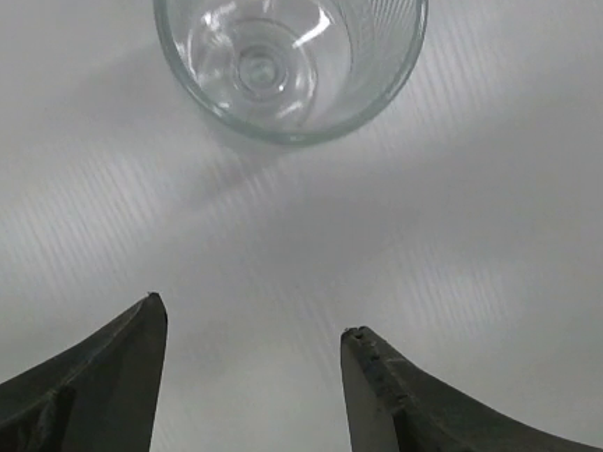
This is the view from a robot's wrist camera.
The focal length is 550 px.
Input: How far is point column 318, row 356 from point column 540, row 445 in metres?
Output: 0.190m
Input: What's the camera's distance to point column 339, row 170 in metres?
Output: 0.256m
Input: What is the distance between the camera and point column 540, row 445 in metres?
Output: 0.074m
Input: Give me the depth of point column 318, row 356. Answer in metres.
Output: 0.260m
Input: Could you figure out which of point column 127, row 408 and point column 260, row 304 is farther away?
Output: point column 260, row 304
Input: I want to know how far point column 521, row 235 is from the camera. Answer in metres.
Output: 0.273m
